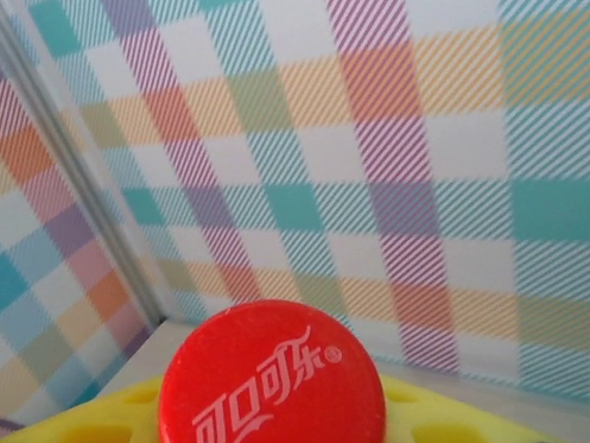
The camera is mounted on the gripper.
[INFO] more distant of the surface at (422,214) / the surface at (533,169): the surface at (422,214)
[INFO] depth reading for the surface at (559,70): 18.6 in
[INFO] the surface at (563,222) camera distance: 21.9 in
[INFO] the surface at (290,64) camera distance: 23.5 in
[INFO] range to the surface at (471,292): 26.4 in
